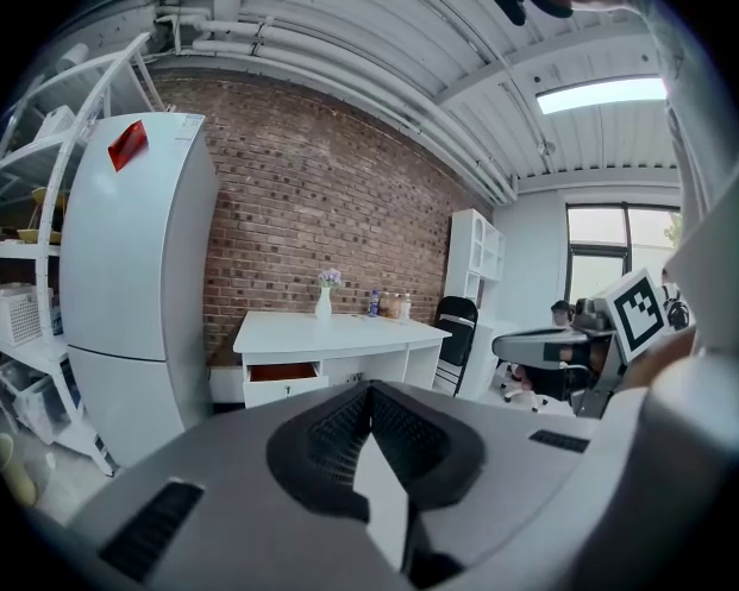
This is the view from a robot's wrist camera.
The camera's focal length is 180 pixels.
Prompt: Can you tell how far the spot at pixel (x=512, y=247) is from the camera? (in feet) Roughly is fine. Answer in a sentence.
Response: The camera is separated from the spot at pixel (x=512, y=247) by 7 feet.

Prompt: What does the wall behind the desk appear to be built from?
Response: Brown bricks

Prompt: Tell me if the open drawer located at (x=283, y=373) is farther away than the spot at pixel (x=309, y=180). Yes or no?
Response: No.

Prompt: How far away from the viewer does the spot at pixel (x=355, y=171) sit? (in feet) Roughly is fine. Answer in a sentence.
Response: The camera's distance to the spot at pixel (x=355, y=171) comes out to 4 feet.

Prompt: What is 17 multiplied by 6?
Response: 102

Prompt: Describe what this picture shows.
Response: A wide-angle view from a gripper shows a room with a tall fridge, white shelving, a white desk with a vase of flowers and some bottles, and a person near a window on the right.

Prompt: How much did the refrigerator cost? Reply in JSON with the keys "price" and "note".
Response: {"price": null, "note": "The refrigerator's price can't be told from the photo."}

